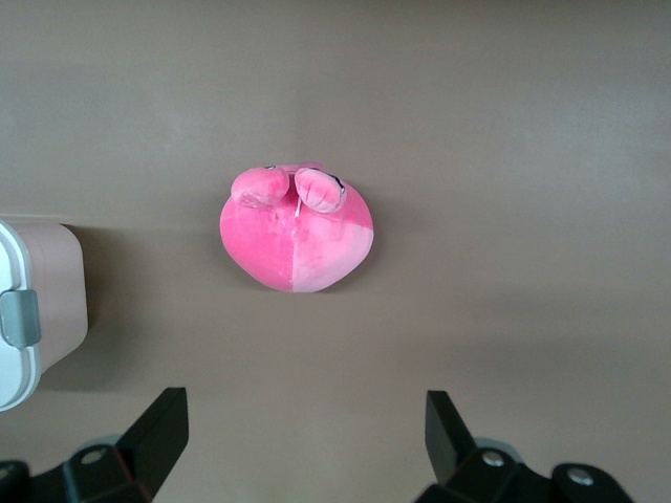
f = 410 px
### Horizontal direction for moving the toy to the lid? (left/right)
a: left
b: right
a: left

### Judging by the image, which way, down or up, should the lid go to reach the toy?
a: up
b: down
a: up

